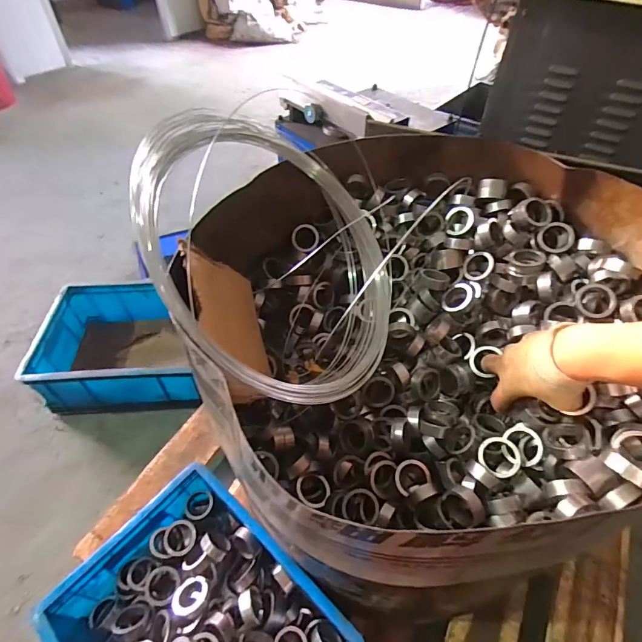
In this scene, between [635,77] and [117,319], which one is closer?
[635,77]

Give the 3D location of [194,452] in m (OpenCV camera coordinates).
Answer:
(-0.248, 0.258, 0.762)

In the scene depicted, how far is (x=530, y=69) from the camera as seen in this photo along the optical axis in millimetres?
1006

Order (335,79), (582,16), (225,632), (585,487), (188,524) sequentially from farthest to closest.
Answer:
(335,79)
(582,16)
(188,524)
(225,632)
(585,487)

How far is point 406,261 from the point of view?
0.63 m

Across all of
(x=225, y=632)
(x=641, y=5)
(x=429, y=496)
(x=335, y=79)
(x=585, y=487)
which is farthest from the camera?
(x=335, y=79)

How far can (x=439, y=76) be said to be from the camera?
2.32 metres

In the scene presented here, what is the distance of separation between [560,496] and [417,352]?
0.748 feet

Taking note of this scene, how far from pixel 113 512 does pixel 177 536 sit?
0.584 ft

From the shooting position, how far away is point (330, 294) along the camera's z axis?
2.069 ft

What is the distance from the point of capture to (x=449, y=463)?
1.536ft

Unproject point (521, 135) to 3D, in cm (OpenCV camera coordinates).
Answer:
(56.9, -52.6, 110.4)

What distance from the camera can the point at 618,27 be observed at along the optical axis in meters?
0.85

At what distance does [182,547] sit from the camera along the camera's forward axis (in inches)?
22.74

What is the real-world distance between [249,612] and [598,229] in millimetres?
709

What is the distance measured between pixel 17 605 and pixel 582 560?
3.120 ft

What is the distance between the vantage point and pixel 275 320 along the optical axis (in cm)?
65.6

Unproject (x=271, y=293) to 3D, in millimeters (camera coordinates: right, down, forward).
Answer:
(-78, -44, 620)

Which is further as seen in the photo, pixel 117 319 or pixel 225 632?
pixel 117 319

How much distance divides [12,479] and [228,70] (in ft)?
7.93

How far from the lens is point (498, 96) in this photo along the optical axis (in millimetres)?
1077

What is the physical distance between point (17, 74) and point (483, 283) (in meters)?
2.38

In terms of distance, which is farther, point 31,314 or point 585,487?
point 31,314
